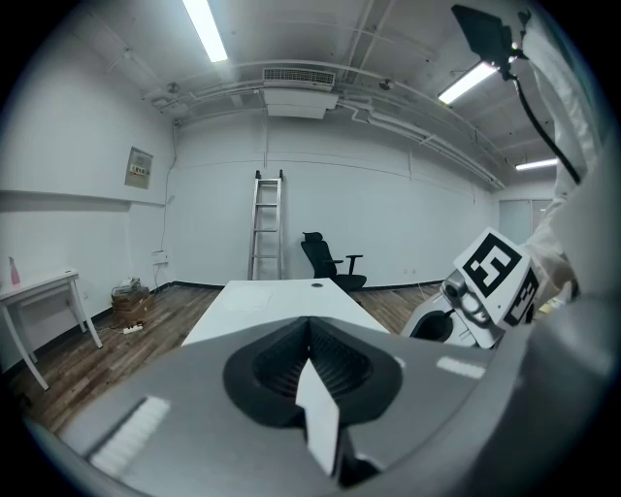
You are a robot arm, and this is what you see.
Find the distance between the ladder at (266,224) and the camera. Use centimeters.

around 201.6 centimeters

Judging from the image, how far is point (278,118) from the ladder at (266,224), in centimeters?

around 169.0 centimeters

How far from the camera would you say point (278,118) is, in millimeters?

around 1799 millimeters

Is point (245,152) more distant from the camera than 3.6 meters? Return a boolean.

false

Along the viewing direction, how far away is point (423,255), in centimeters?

around 233.0 centimeters

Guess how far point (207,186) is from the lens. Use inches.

around 73.0 inches

